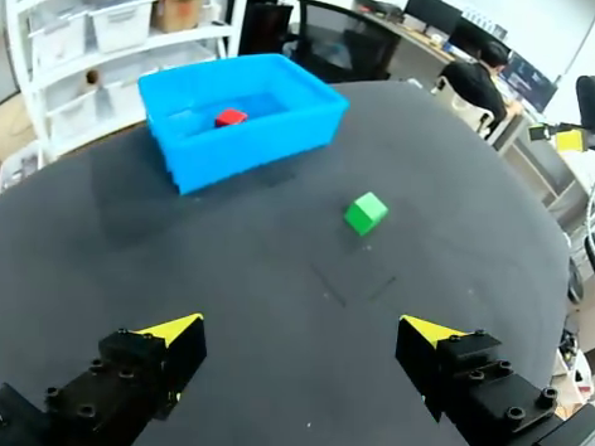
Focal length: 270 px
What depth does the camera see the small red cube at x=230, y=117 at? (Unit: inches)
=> around 11.8 inches
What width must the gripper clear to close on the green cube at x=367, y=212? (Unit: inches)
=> around 1.7 inches
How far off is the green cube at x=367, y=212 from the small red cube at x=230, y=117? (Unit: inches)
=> around 7.8 inches
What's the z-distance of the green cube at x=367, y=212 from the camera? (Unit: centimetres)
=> around 26.9 centimetres
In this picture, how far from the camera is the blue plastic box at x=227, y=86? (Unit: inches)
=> around 13.9 inches
